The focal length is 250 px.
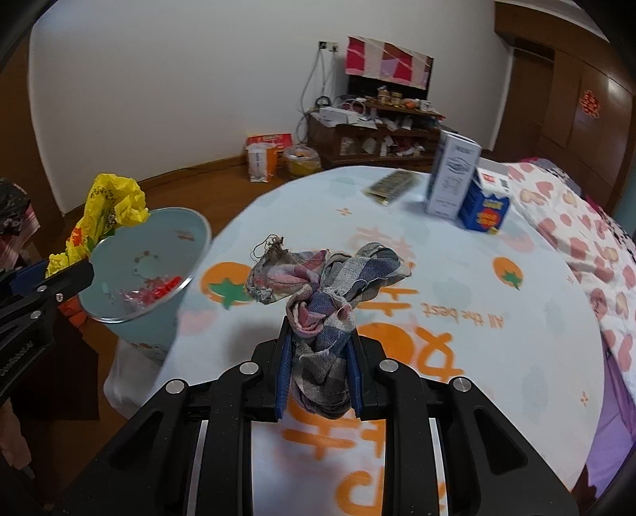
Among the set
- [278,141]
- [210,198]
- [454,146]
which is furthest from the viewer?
[278,141]

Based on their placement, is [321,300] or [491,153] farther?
[491,153]

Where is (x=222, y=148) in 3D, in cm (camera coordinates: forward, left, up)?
(176.7, 76.0, 92.1)

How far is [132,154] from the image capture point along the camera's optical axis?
1426 millimetres

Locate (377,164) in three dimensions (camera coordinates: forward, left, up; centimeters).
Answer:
(191.3, -53.1, 80.7)

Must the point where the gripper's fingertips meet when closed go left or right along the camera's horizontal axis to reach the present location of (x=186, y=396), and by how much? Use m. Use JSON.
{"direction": "left", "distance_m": 0.041}

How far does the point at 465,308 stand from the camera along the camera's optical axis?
22.3cm

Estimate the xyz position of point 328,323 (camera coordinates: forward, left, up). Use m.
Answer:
(0.100, -0.006, -0.026)

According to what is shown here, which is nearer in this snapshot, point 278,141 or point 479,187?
point 479,187

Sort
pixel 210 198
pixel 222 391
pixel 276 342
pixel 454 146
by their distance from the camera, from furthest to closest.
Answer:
pixel 210 198 > pixel 454 146 > pixel 276 342 > pixel 222 391

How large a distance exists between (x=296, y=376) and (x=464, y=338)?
187 millimetres

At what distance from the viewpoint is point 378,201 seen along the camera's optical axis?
1.176ft

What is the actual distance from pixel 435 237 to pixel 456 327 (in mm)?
142

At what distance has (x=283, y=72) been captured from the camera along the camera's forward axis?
4.896 feet

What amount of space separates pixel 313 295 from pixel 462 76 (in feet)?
11.188

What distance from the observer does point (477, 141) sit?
2.811 metres

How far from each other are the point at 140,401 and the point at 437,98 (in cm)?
324.4

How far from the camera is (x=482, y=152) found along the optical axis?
3.027 metres

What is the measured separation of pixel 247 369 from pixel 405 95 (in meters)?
2.504

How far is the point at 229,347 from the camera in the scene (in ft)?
0.585

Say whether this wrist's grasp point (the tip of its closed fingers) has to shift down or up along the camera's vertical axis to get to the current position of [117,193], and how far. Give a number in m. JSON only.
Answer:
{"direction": "up", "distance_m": 0.082}

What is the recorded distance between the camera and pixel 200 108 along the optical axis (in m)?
1.459

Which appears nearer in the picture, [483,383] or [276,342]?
[276,342]

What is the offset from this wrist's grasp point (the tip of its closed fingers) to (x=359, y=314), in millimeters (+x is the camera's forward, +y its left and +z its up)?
(90, -40, -13)

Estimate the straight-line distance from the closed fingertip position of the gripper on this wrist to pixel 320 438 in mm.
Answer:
84

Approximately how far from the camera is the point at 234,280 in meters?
0.229

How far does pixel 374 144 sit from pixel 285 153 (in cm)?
73.9
